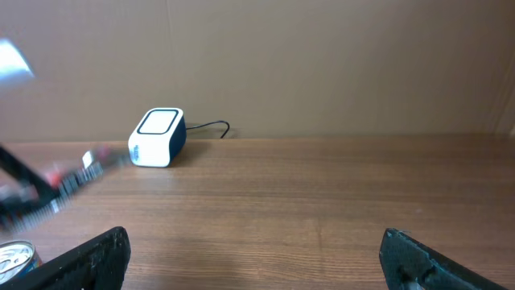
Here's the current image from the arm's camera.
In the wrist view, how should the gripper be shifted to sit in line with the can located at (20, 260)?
26.3 centimetres left and 16.7 centimetres down
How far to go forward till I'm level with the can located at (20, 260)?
13.6 centimetres
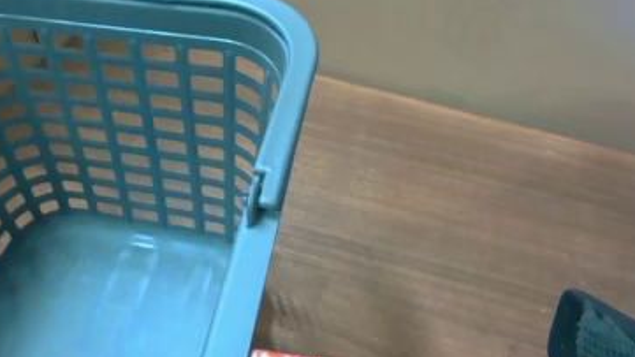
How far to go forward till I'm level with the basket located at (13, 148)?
35.5 centimetres
